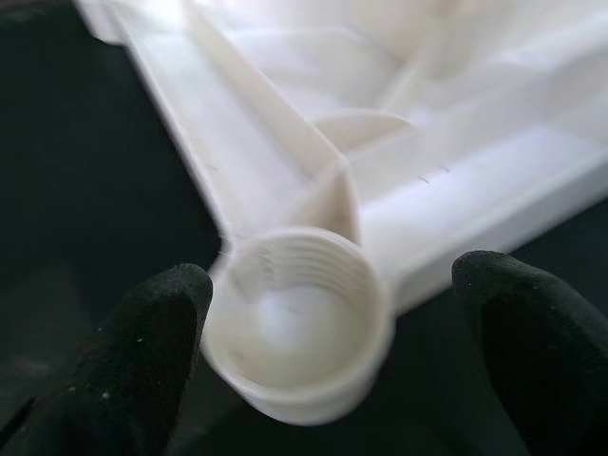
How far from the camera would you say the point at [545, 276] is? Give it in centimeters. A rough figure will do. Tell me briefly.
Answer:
The distance between the lens and the point at [545, 276] is 7 cm.
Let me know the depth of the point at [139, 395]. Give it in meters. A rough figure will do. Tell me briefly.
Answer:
Relative to the camera, the point at [139, 395] sits at a depth of 0.06 m.
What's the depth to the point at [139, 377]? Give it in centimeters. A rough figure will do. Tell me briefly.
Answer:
Measured from the camera, the point at [139, 377] is 6 cm away.
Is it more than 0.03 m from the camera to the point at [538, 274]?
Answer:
Yes.
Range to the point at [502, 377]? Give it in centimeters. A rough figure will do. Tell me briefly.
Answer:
Along the camera's viewing axis, the point at [502, 377] is 8 cm out.
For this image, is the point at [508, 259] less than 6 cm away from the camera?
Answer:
No.
